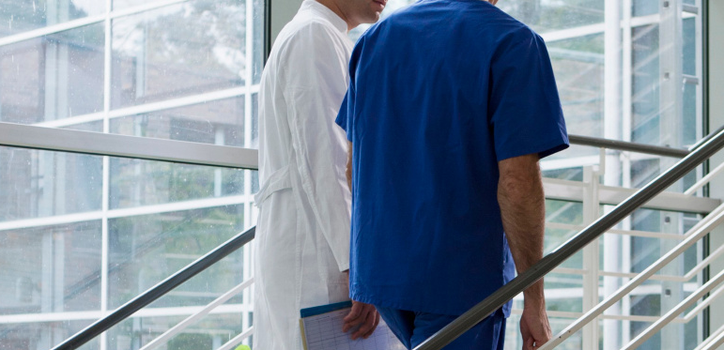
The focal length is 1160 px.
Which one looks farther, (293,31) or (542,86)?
(293,31)

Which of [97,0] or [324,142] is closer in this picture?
[324,142]

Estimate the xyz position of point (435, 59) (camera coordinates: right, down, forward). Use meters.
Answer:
(0.12, -0.20, 1.98)

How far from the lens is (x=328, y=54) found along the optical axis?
228cm

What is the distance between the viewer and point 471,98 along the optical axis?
6.36 feet

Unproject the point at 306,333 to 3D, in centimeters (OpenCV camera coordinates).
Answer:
(-10, 29, 217)

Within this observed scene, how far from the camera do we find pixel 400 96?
2.03m

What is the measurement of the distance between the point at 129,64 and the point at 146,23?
0.53 feet

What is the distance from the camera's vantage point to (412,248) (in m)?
1.96

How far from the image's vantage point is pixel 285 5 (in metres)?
4.23

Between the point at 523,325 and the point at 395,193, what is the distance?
0.33 meters

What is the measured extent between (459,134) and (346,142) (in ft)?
1.23

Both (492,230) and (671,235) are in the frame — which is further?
(671,235)

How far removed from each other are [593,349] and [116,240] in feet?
5.41

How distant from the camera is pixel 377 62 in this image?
6.77 feet

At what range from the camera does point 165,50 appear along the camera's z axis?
13.7ft

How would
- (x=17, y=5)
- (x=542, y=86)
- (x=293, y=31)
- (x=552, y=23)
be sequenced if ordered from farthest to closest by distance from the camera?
(x=552, y=23), (x=17, y=5), (x=293, y=31), (x=542, y=86)

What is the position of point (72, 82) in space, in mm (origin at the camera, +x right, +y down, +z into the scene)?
(-975, -314, 3996)

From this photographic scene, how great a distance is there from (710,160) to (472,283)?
142 inches

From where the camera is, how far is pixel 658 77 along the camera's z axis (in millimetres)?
5201

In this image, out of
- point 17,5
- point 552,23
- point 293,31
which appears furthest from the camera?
point 552,23

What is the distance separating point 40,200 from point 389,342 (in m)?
2.01

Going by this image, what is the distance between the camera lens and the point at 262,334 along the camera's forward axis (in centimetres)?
230
